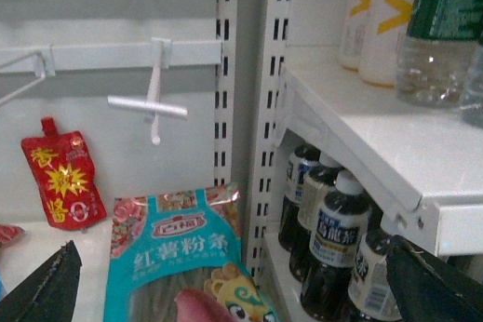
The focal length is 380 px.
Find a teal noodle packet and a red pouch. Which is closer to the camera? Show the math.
Teal noodle packet: at (189, 308), depth ≈ 39.4 cm
Red pouch: at (63, 181), depth ≈ 56.3 cm
Comparison: 39.4 < 56.3
Closer to the camera: teal noodle packet
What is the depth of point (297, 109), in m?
0.47
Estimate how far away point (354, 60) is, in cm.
46.8
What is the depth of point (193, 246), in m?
0.48
